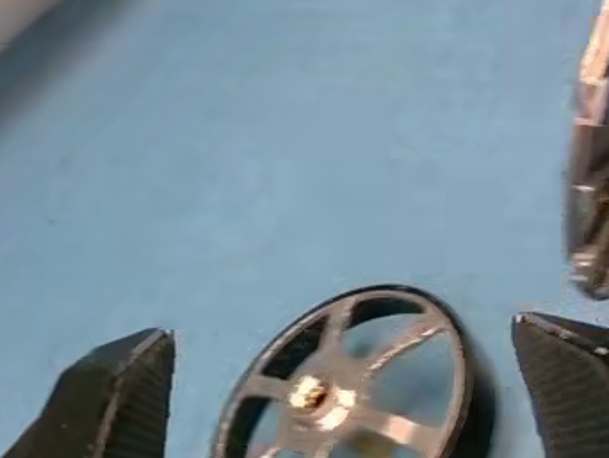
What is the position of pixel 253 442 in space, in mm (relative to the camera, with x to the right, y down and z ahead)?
(-14, 62, 199)

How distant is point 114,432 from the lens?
7.4 cm

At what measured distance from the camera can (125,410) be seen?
0.078 metres

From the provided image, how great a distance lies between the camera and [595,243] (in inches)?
5.58

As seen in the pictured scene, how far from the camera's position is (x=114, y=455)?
7.3cm

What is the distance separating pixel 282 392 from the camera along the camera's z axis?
19.4 centimetres

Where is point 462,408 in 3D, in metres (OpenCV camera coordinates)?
(0.038, 0.044, 0.171)

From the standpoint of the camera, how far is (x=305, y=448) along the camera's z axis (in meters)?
0.182

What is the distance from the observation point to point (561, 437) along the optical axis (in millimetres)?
94

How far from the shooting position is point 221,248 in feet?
0.970

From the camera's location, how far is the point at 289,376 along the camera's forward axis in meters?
0.203
